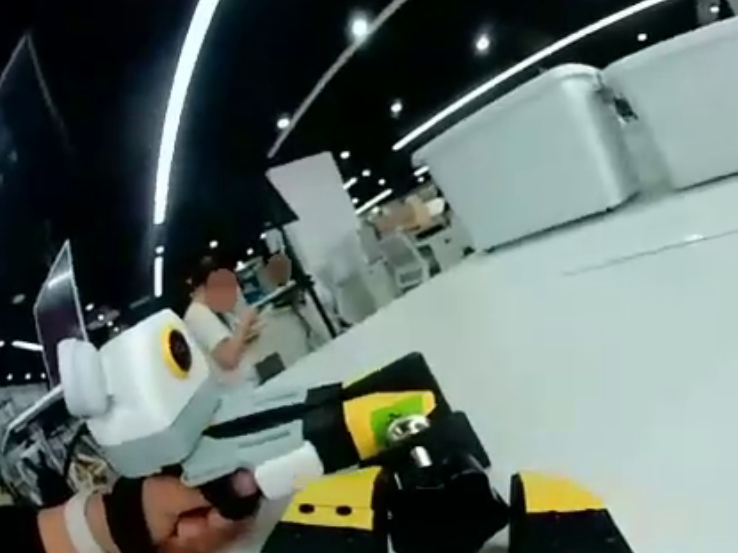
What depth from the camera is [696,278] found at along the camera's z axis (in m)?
0.185

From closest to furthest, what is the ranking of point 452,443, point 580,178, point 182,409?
point 452,443, point 182,409, point 580,178

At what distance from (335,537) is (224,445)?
0.119 m

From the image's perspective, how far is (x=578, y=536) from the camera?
2.18 inches

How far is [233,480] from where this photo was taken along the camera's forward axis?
0.153 meters

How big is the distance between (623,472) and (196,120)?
13.136 ft

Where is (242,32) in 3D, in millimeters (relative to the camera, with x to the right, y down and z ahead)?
(-1138, -1937, 2451)

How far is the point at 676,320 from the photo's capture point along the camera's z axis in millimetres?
158

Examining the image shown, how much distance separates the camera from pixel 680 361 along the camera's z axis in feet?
0.413

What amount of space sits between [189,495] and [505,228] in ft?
2.424

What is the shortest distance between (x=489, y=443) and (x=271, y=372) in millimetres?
1837

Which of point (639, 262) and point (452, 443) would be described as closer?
point (452, 443)

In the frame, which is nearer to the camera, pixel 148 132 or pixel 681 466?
pixel 681 466

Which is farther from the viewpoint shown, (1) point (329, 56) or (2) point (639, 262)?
(1) point (329, 56)

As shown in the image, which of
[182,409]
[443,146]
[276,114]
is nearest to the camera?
[182,409]

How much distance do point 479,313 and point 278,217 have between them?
5.850 ft

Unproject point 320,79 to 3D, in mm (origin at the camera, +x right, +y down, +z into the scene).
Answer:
(-577, -1987, 3426)

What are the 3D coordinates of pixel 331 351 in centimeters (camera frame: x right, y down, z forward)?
(-6.2, 11.9, 59.4)

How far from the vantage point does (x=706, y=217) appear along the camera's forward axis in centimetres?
27.5

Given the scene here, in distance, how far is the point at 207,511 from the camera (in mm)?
160

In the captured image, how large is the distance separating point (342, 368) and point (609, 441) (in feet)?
1.204

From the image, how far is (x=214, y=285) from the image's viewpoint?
1609 millimetres

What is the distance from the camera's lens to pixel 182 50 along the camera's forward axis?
1.885 meters
